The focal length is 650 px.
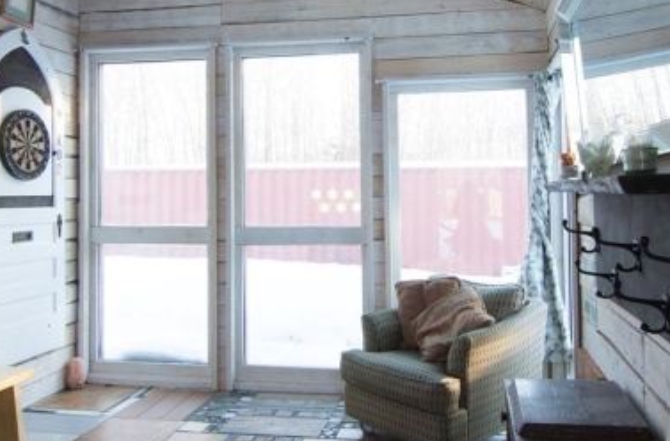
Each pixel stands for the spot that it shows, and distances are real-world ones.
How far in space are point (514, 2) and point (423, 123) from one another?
0.94 meters

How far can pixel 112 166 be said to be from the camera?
15.1 feet

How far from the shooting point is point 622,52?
5.58 feet

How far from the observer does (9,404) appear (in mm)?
3349

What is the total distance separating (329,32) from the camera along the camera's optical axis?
419 cm

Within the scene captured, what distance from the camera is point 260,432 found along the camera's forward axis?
3.66 m

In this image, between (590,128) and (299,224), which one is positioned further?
(299,224)

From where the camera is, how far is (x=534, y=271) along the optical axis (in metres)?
3.85

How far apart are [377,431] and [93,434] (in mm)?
1554

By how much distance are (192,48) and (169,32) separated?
20 centimetres

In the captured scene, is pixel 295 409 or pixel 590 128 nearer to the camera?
pixel 590 128

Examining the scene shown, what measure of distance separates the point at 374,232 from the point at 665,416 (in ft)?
8.36

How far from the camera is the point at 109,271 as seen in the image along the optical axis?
15.2ft

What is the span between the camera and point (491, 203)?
407cm

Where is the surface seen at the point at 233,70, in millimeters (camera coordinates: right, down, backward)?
(-675, -1024, -4359)

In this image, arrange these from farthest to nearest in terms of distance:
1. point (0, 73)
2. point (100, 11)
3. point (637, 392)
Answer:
point (100, 11), point (0, 73), point (637, 392)

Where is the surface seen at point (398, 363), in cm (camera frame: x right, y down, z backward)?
(33, 71, -332)

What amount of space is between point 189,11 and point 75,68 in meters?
0.89

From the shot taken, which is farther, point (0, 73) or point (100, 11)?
point (100, 11)

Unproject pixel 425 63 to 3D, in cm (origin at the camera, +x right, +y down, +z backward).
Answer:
(59, -101, -408)

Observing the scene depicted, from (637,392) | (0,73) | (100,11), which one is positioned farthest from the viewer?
(100,11)

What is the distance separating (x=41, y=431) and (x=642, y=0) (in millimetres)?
3668

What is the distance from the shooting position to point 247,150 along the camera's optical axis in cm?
439
